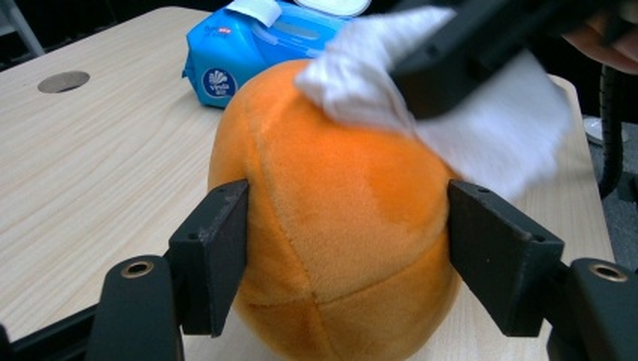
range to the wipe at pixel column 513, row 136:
10 centimeters
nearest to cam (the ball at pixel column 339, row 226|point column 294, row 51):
The ball at pixel column 339, row 226
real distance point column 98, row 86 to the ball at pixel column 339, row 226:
38 centimeters
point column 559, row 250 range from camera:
6 centimeters
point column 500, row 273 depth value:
7 centimeters
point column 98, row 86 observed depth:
35 centimeters
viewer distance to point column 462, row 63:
8 centimeters
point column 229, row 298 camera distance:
7 centimeters
